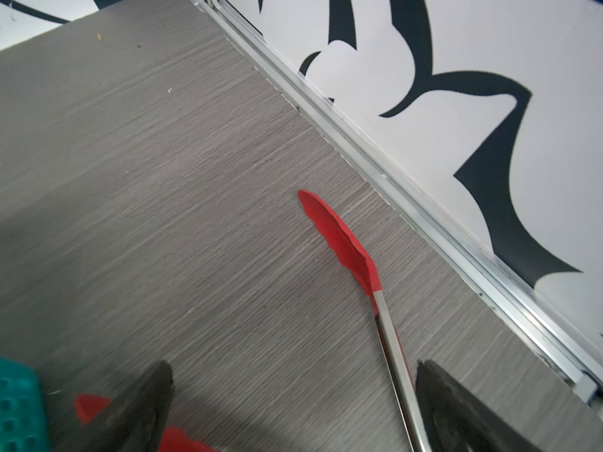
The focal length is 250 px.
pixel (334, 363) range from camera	17.9 centimeters
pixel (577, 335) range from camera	22.4 centimeters
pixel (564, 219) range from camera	19.0 centimeters
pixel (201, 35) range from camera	32.0 centimeters
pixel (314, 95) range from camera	33.4 centimeters
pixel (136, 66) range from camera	29.8 centimeters
